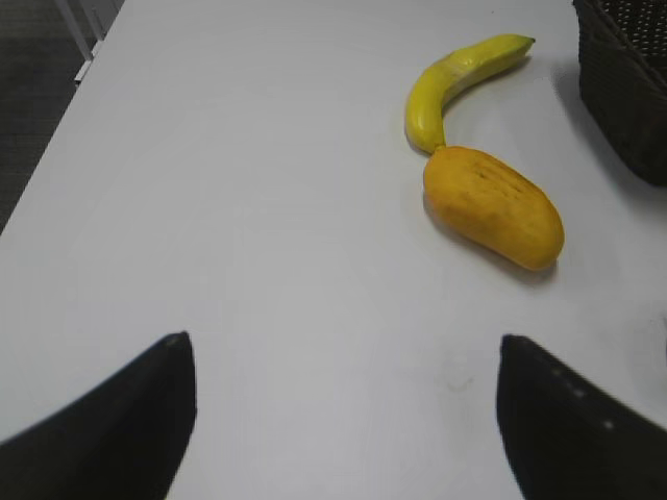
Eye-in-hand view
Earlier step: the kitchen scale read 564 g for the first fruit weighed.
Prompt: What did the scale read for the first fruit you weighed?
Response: The scale read 564 g for the first fruit.

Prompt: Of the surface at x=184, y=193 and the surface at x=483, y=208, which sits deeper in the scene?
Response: surface at x=184, y=193

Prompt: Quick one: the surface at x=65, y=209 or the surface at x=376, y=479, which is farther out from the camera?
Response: surface at x=65, y=209

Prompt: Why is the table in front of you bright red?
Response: It isn't red; it's white.

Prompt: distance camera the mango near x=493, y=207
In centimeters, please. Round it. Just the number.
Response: 35

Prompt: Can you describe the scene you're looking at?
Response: A pale table fills most of the view, with a banana and a plump orange-yellow fruit lying on it toward the right. Part of a dark container shows at the upper right corner. Two dark gripper fingers reach in from the bottom of the picture.

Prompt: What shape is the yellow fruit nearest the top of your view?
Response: Long and gently curved

